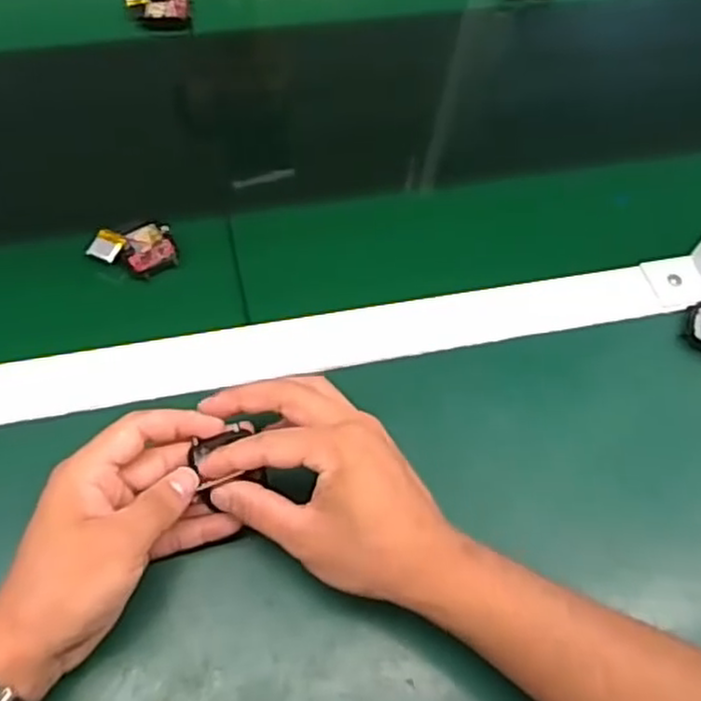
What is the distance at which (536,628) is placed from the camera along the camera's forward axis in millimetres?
342

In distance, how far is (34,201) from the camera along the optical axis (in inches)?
40.76

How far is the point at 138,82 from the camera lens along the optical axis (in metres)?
1.03

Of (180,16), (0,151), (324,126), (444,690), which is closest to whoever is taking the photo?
(444,690)

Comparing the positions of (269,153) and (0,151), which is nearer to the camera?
(0,151)

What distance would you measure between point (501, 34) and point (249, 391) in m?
0.62

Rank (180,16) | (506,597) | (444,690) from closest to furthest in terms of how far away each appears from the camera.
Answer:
(506,597)
(444,690)
(180,16)

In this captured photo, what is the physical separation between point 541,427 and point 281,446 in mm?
187

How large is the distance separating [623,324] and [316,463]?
26.2 centimetres

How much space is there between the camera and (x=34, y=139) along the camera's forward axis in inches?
39.57

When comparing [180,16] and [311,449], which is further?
[180,16]

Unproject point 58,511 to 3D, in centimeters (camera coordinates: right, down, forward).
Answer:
(-13.7, 7.5, 34.3)

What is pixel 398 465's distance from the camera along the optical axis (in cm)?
36.4

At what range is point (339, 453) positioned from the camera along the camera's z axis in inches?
13.80

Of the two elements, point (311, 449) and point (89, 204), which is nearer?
point (311, 449)

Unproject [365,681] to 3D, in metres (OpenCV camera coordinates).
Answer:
(0.008, 0.170, 0.385)

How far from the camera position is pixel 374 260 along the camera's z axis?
84.7cm

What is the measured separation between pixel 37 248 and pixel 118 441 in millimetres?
192

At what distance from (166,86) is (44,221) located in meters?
0.26

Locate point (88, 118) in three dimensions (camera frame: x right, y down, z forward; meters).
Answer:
(-0.372, -0.329, 1.028)

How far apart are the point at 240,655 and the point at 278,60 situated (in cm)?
86.9

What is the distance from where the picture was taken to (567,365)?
49.0 cm

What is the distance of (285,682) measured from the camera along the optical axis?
38.3 centimetres
